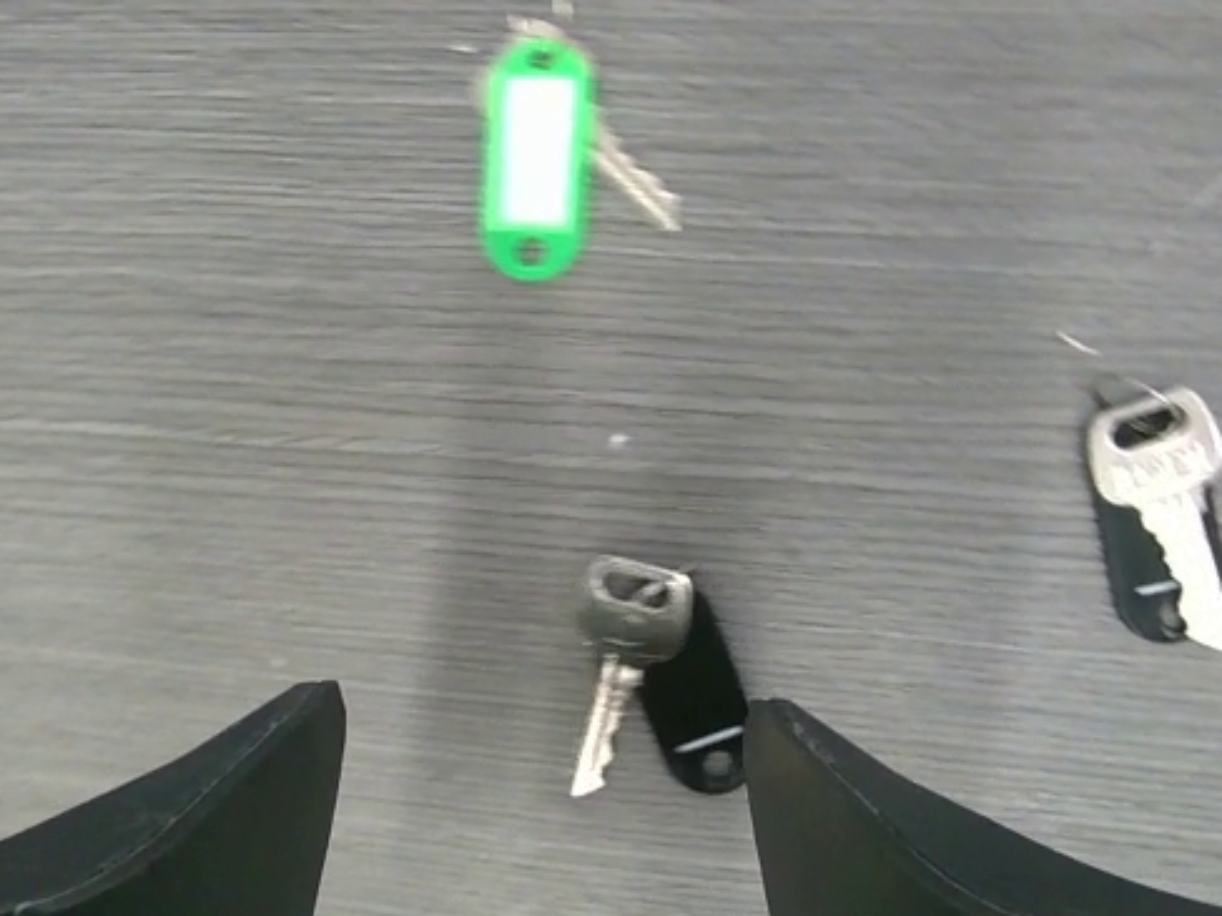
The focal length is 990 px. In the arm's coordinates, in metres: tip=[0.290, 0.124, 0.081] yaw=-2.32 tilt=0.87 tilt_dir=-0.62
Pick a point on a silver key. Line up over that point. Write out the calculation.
Silver key: pixel (1158, 475)
Where the gripper would land: (585, 679)
Gap right in the image ≈ 0.114 m
Gap up in the image ≈ 0.043 m
Image right, in the arm's axes = (cos(yaw), sin(yaw)) = (cos(-2.32), sin(-2.32)) = (-0.681, -0.732)
Image up, in the arm's axes = (-sin(yaw), cos(yaw)) = (0.732, -0.681)
Move = gap right × image right + gap up × image up = 0.114 × (-0.681, -0.732) + 0.043 × (0.732, -0.681) = (-0.046, -0.113) m
Goal = tip + move = (0.290, 0.124) + (-0.046, -0.113) = (0.244, 0.011) m
Distance to move = √((-0.046)² + (-0.113)²) = 0.122 m
Lined up before moving (within 0.02 m)? 0.122 ≥ 0.02, so no
